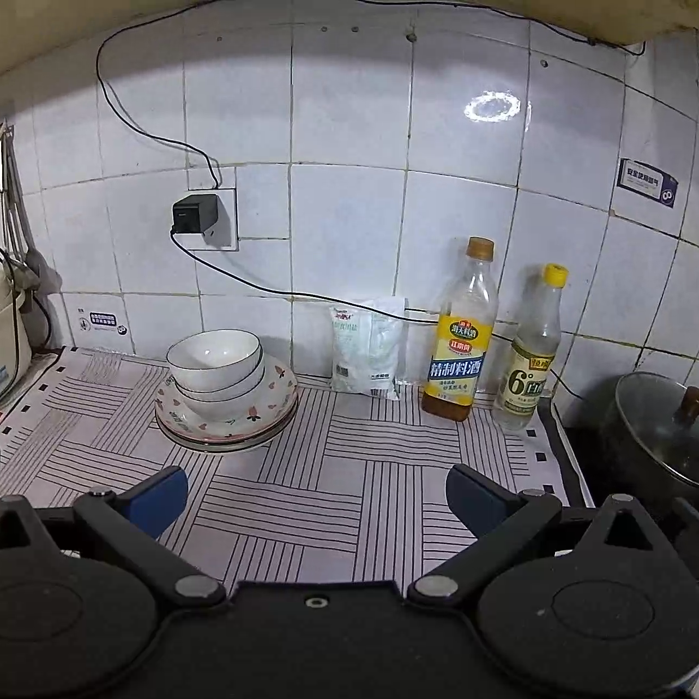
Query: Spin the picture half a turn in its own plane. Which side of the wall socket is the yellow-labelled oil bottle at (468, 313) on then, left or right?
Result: left
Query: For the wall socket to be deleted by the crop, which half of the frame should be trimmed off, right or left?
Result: left
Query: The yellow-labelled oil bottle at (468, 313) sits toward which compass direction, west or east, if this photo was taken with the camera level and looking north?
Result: east
